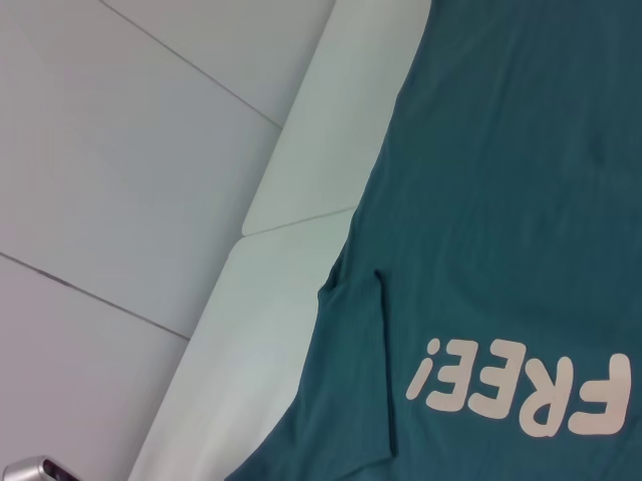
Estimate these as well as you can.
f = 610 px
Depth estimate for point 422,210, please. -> Approximately 57.1 cm.
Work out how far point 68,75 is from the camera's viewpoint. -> Approximately 85.0 cm.
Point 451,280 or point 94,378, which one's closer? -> Point 451,280.
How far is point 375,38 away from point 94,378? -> Approximately 62.0 cm.
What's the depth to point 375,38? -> Approximately 87.6 cm.
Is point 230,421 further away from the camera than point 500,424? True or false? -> True.
